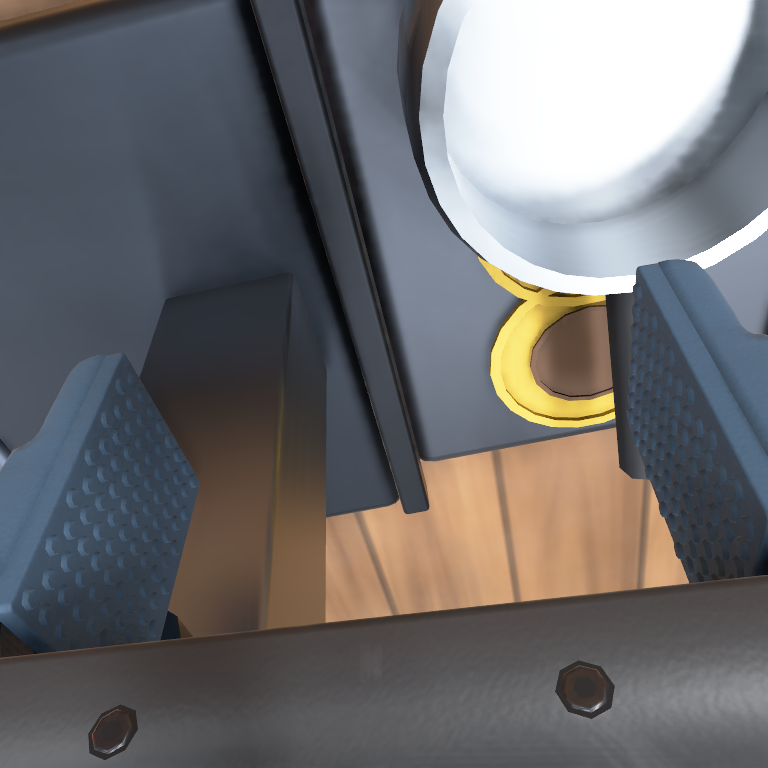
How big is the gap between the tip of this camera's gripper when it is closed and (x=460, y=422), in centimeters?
17.0

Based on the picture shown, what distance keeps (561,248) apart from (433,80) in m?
0.067

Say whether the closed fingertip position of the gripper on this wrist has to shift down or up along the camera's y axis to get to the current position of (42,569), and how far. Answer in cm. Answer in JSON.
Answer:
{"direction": "down", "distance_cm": 2.5}

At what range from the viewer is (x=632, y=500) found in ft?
1.269

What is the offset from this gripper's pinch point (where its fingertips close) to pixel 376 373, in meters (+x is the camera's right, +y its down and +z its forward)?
(-0.004, -0.005, 0.120)

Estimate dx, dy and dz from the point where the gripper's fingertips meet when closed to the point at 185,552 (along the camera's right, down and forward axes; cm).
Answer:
(-4.8, 3.9, 2.9)

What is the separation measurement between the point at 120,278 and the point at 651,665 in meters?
0.231

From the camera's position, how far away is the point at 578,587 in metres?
0.441

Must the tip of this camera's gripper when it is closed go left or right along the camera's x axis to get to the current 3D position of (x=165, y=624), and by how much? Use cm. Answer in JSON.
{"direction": "left", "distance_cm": 4.2}

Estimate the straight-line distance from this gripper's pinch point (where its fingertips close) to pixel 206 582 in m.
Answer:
0.063

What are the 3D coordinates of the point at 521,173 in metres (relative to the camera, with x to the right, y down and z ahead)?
(0.040, -0.061, 0.198)

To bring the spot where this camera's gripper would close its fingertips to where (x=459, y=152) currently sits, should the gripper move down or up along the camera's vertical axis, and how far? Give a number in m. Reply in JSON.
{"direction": "up", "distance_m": 0.066}

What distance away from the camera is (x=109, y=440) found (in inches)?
4.49

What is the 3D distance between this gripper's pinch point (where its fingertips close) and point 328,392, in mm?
158

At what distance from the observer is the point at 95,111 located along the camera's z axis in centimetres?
20.9

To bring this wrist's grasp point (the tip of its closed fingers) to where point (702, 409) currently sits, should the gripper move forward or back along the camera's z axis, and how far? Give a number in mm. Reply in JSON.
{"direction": "back", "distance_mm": 41}

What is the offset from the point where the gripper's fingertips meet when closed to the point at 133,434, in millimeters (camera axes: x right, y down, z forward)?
(-46, 8, -9)

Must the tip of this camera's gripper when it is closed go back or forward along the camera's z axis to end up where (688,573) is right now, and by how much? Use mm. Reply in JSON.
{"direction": "back", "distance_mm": 24}

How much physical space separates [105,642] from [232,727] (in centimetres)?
5.2

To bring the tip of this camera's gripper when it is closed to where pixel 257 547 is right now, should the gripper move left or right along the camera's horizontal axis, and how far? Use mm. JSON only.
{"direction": "left", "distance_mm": 30}
